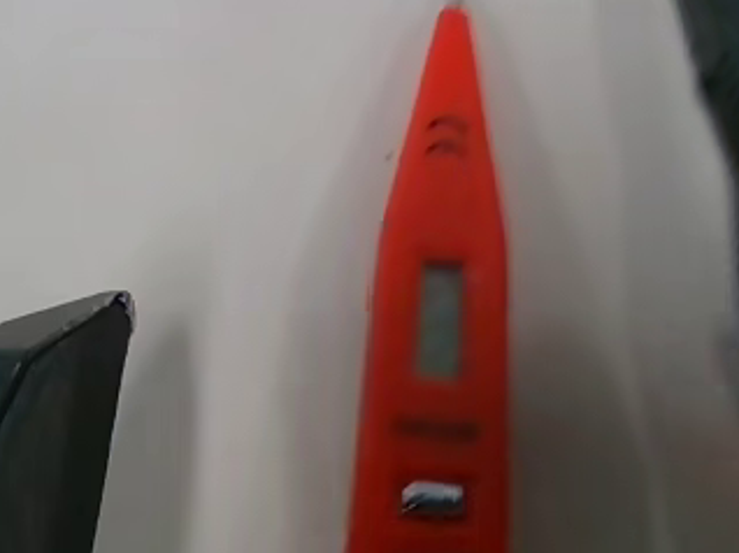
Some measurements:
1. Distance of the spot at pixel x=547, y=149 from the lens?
The spot at pixel x=547, y=149 is at a depth of 5.0 inches.
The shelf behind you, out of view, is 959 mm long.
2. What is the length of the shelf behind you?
959 mm
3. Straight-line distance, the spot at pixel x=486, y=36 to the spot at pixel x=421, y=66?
The direct distance between the spot at pixel x=486, y=36 and the spot at pixel x=421, y=66 works out to 0.5 inches.
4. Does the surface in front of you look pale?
Yes, the surface looks whitish-grey.
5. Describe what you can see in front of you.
A red, pen-shaped tool that tapers toward the top lies on a pale surface, with a small grey window and a shiny metal piece on its body. A dark angular part juts in from the left, and another dark, blurry shape shows at the upper right. The picture is somewhat blurred.
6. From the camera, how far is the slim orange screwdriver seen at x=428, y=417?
Seen from the camera, the slim orange screwdriver seen at x=428, y=417 lies at a depth of 3.9 inches.
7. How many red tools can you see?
You can see one red tool.
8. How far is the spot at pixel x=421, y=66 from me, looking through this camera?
The distance between the lens and the spot at pixel x=421, y=66 is 5.4 inches.
